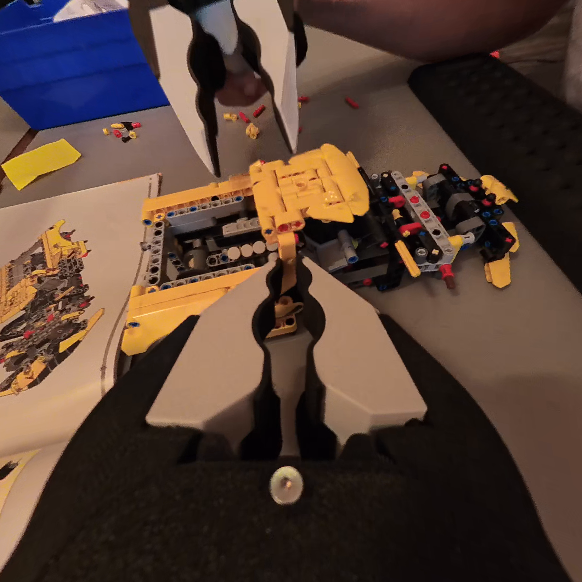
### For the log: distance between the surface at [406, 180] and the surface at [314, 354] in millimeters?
175 mm

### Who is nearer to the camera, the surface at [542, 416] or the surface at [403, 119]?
The surface at [542, 416]

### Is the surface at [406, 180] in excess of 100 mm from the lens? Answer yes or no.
Yes

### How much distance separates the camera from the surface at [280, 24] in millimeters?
163 mm

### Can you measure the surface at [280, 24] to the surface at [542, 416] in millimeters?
255 mm

